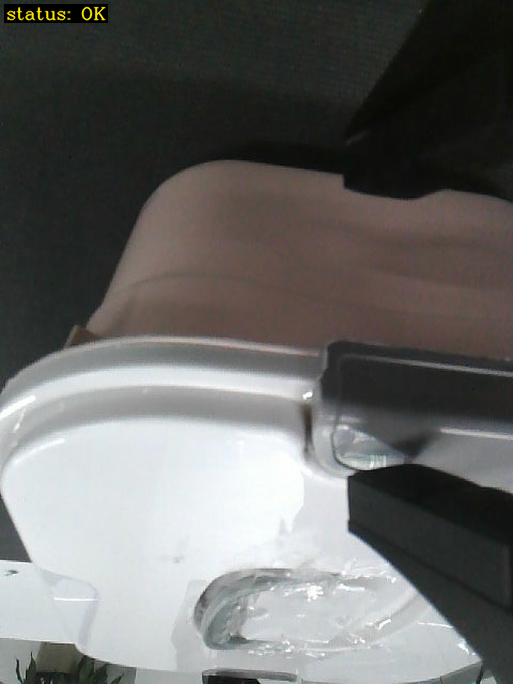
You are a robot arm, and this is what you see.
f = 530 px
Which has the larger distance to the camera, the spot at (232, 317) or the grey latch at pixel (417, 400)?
Looks like the spot at (232, 317).
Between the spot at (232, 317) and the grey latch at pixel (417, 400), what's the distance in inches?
Around 2.0 in.
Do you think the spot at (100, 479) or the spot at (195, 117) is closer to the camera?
Closer: the spot at (100, 479)
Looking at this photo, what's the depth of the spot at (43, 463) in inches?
It's roughly 4.6 in from the lens.
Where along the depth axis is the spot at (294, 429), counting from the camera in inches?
Somewhere near 4.2 in.
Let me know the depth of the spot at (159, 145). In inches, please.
8.7 in or so.
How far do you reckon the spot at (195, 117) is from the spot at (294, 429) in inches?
My estimate is 6.0 in.
